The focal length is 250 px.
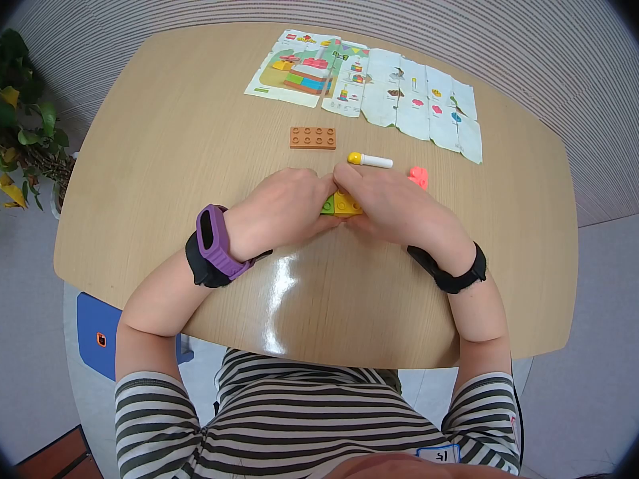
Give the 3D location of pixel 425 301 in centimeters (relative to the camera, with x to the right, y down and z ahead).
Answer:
(14.9, 8.6, 31.5)

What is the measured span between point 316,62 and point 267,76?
8.9cm

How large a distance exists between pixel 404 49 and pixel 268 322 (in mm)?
556

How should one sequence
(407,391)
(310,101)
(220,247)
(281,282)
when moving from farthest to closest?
(407,391), (310,101), (281,282), (220,247)

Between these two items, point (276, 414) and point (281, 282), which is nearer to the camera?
point (276, 414)

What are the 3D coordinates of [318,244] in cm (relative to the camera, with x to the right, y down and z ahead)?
(-0.1, 0.6, 31.2)

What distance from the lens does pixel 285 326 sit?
11.67 inches

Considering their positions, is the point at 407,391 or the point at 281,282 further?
the point at 407,391

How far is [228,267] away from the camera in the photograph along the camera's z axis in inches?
7.46

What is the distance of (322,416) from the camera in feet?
0.69

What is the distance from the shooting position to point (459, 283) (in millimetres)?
222

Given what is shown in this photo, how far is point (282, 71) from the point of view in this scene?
1.104 ft

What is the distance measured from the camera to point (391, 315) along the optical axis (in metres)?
0.31

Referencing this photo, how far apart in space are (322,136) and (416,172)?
0.14 m

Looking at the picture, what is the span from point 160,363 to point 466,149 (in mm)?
534

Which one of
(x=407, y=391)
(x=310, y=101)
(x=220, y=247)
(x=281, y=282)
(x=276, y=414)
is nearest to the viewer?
(x=220, y=247)

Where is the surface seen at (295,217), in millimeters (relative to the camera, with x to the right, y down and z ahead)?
(-20, -19, 212)

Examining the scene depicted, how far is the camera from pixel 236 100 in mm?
325

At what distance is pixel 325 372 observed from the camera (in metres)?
0.35

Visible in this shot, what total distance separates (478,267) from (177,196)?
38.1cm

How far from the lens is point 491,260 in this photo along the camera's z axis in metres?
0.33

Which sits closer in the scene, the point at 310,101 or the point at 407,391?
the point at 310,101

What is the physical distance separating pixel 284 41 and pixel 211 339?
513 millimetres
